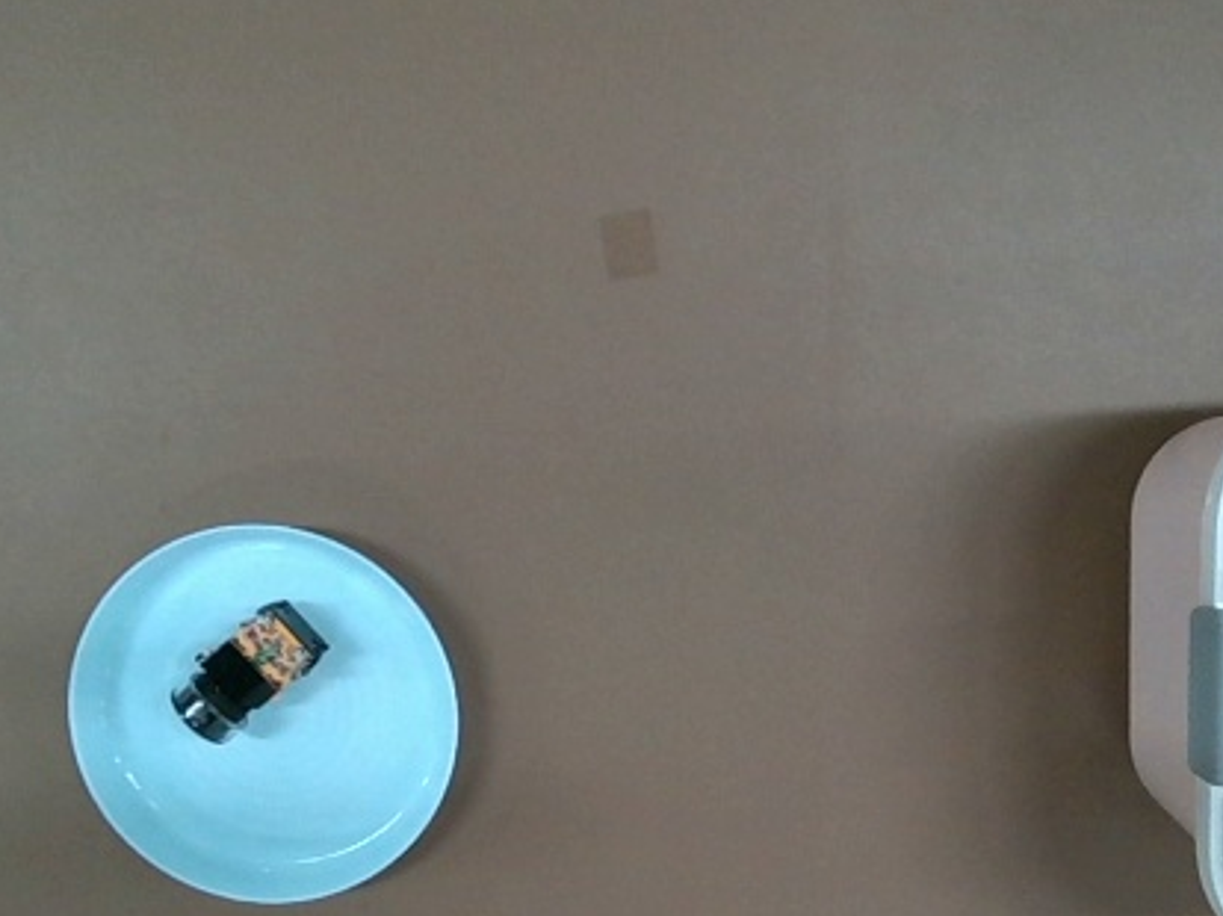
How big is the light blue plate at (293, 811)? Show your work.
Real size ≈ 18.6 cm
Edge pixels: (69, 715), (456, 715)
Apparent size = 456 - 69 = 387 px
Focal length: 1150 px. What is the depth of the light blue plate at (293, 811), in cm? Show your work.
Depth = focal length · real size / apparent size = 1150 · 18.6 / 387 = 55.3 cm
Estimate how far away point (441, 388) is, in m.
0.538
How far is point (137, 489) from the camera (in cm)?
54.4
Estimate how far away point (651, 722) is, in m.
0.563
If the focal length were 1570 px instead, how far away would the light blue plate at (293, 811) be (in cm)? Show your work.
Depth = focal length · real size / apparent size = 1570 · 18.6 / 387 = 75.5 cm
